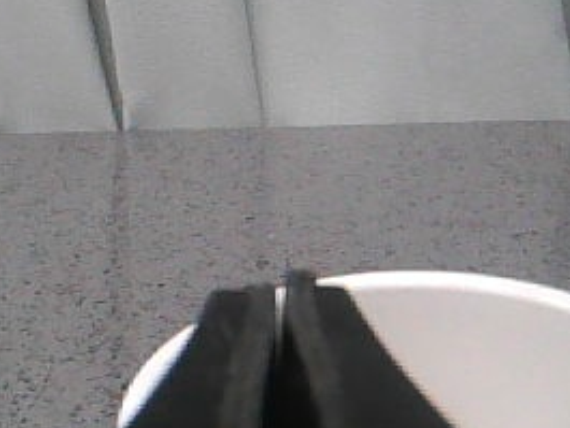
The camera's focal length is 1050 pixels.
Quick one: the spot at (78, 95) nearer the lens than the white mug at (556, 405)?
No.
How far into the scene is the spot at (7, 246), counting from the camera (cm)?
Looks like 48.4 cm.
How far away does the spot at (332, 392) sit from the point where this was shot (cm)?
About 9.2 cm.
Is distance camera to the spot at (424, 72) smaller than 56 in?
Yes.
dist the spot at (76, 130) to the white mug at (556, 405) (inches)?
I'd say 19.6 in.
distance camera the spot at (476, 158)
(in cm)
Looks like 56.4 cm.
